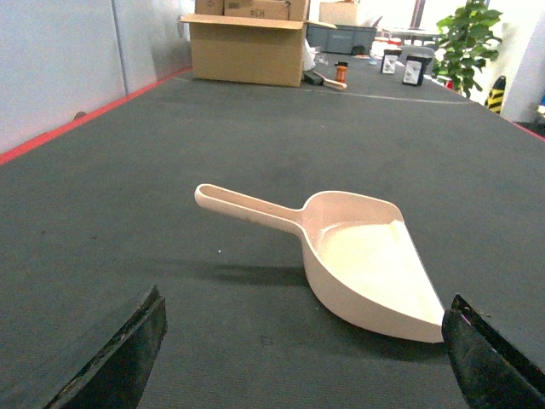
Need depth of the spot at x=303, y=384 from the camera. Its depth is about 29.0 cm.
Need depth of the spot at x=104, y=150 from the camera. Its depth is about 77.5 cm.
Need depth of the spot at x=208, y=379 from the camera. Its depth is about 29.0 cm.
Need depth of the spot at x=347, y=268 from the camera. Its depth is about 41.4 cm.
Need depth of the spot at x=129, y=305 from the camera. Its depth is about 8.8 cm.
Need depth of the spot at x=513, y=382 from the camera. Its depth is about 7.3 cm.
